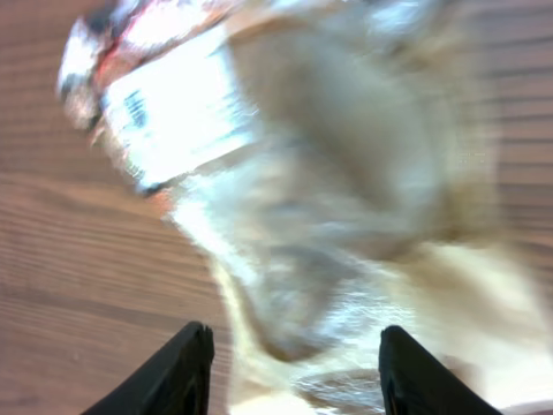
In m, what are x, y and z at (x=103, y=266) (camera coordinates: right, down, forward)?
(-0.095, 0.033, 0.213)

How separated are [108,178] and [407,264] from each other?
0.15 m

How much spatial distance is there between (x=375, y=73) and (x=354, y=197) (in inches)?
1.92

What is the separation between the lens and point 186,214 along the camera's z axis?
0.537 feet

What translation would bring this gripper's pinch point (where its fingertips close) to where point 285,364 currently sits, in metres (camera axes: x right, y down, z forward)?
(-0.003, 0.034, 0.069)

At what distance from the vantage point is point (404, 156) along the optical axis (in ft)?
0.47

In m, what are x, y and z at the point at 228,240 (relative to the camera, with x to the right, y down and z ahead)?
(-0.021, 0.014, 0.167)

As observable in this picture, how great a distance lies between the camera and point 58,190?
0.667ft

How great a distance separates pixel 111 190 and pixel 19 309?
0.12 metres

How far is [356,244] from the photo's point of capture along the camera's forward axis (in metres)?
0.15

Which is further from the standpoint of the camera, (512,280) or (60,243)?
(60,243)

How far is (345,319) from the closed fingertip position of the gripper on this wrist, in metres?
0.07

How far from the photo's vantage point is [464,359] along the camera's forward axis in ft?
0.50

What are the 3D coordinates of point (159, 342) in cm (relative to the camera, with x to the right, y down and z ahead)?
(-6.7, 7.9, 22.3)

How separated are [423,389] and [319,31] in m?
0.12

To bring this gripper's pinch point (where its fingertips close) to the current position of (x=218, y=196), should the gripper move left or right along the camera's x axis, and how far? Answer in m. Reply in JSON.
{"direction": "left", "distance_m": 0.030}

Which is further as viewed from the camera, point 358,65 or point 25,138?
point 25,138

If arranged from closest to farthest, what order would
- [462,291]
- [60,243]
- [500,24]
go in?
[500,24]
[462,291]
[60,243]

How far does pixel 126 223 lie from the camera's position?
0.20m

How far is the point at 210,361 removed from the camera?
96 mm

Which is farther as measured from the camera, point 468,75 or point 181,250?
point 181,250

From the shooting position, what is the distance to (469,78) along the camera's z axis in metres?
0.13

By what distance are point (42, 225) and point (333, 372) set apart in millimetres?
175

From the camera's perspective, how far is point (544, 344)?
0.15m

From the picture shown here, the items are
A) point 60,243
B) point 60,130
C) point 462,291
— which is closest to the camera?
point 462,291

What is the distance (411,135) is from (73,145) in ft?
0.52

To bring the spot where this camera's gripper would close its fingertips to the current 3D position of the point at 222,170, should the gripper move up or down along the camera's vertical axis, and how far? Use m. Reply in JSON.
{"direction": "up", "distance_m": 0.049}
